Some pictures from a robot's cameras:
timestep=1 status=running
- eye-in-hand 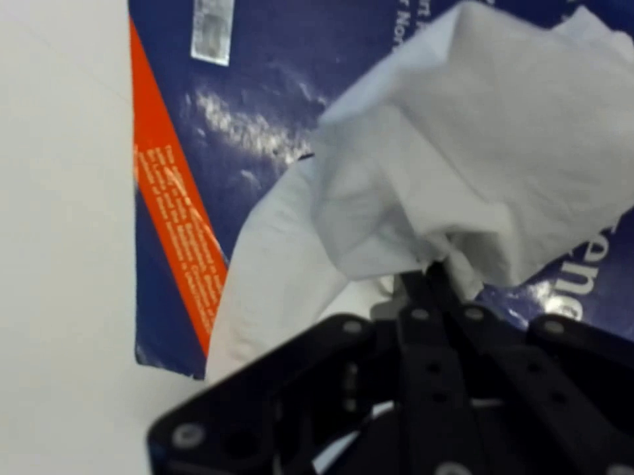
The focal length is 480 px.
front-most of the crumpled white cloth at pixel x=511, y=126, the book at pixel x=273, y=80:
crumpled white cloth
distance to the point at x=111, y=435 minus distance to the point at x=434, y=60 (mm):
193
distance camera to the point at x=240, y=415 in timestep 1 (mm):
90
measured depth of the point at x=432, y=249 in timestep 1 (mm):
147
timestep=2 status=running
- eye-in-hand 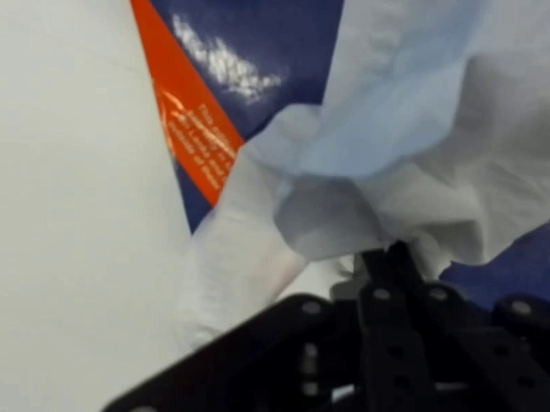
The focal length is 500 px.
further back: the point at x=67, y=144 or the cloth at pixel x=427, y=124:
point at x=67, y=144
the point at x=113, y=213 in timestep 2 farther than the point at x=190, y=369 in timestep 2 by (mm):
143
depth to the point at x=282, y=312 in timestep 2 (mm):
117
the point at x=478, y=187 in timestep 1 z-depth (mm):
140
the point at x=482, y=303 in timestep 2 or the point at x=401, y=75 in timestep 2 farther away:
point at x=482, y=303 in timestep 2
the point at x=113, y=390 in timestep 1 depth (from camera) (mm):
306
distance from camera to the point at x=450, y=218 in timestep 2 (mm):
143
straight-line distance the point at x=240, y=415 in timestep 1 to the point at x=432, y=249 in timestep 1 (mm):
81
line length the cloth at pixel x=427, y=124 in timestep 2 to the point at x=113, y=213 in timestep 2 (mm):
161
